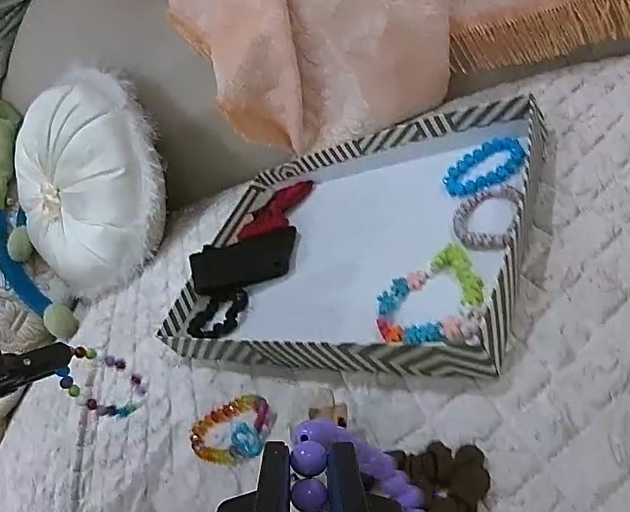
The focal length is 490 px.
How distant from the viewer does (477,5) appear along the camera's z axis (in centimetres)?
38.8

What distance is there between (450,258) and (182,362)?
28.7cm

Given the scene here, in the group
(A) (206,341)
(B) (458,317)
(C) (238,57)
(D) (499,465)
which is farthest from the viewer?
(C) (238,57)

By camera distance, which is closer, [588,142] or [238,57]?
[588,142]

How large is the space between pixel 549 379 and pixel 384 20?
0.370m

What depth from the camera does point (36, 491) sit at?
48.4 cm

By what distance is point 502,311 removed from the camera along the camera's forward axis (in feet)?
0.797

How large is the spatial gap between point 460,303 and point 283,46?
367 millimetres

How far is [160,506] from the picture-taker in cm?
32.8

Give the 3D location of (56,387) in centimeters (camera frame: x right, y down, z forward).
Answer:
(-40.4, 19.4, 66.5)

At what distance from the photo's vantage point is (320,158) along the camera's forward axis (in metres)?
0.502

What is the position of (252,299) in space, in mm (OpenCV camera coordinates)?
(-58, 40, 450)

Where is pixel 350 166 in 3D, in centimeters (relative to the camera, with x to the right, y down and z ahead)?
(3.6, -9.1, 48.9)

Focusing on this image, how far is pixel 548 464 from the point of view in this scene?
0.624 ft

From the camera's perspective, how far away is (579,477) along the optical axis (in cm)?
17.6

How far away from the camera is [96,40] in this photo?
694mm

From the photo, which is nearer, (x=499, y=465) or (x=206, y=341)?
(x=499, y=465)

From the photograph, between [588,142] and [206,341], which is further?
[206,341]

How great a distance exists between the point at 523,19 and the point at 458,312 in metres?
0.286

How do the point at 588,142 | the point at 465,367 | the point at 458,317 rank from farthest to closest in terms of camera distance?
the point at 588,142 > the point at 458,317 > the point at 465,367

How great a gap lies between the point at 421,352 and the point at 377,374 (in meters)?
0.059

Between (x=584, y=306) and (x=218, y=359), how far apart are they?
302mm

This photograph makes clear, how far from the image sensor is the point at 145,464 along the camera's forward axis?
377 millimetres
